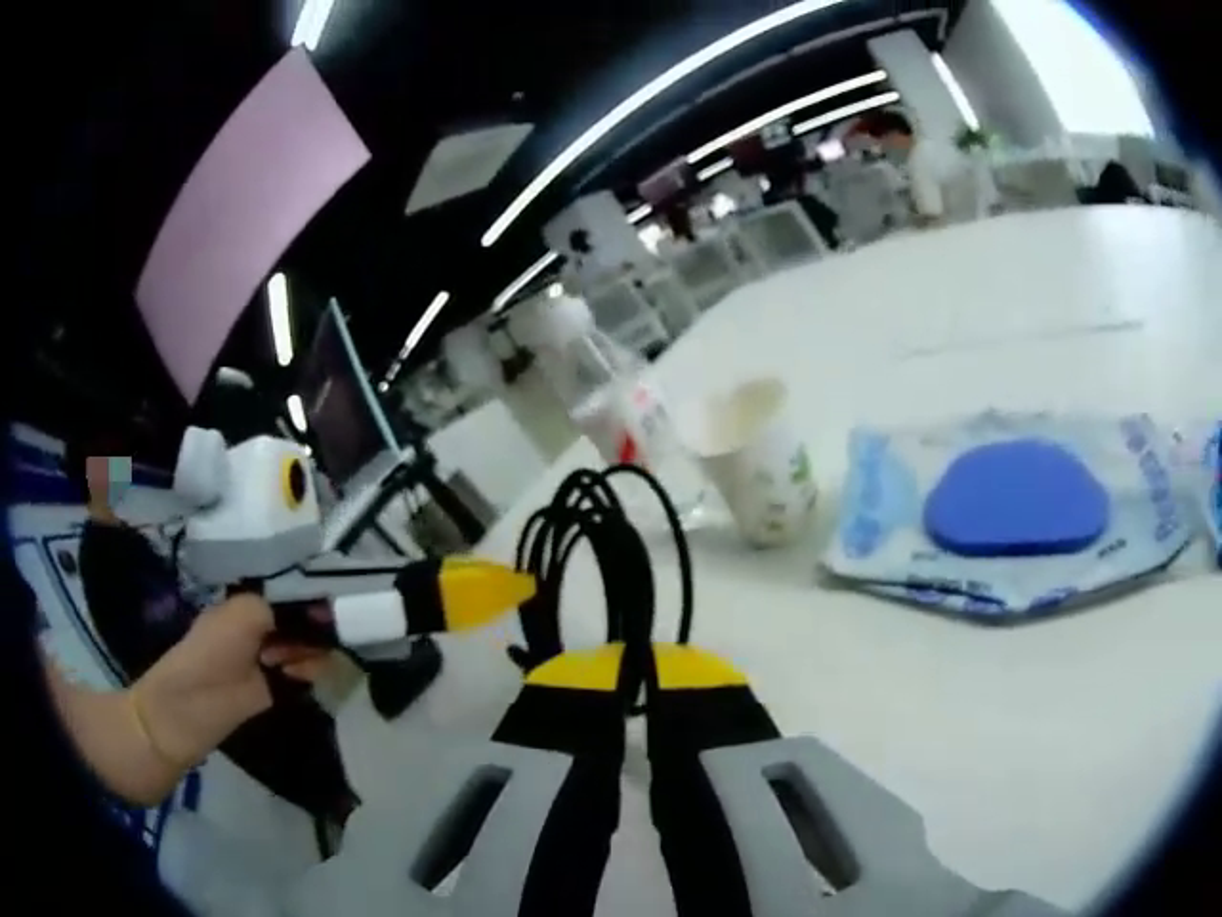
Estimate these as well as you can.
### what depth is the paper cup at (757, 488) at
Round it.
About 8 inches.

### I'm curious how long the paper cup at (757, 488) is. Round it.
About 4 inches.

